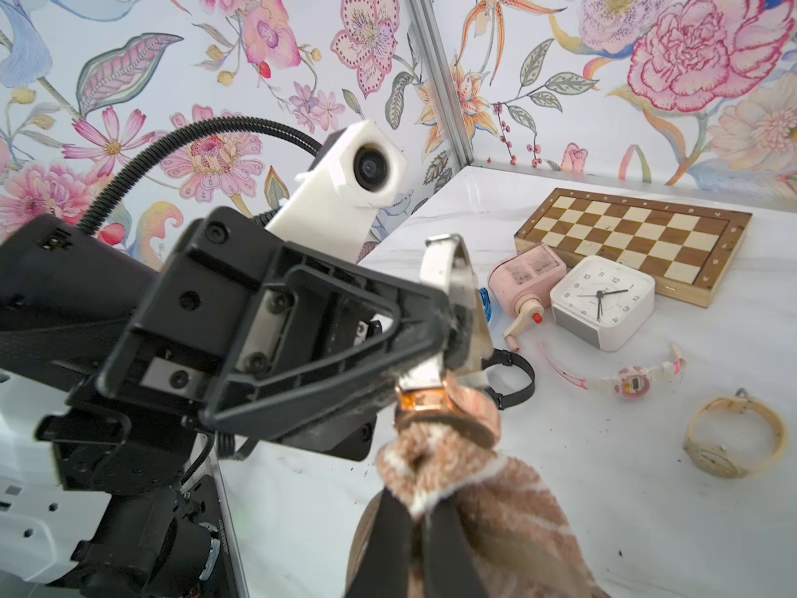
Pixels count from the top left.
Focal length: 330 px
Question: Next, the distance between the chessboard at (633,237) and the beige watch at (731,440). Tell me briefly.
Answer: Close to 23.0 centimeters.

